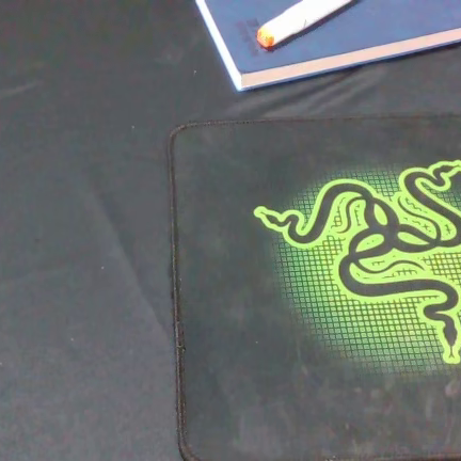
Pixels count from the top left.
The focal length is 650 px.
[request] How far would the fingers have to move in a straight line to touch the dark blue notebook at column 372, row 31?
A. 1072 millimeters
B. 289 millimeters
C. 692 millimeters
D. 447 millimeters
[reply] D
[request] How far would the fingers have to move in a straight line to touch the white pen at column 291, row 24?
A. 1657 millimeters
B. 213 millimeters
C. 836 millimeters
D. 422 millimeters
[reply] D
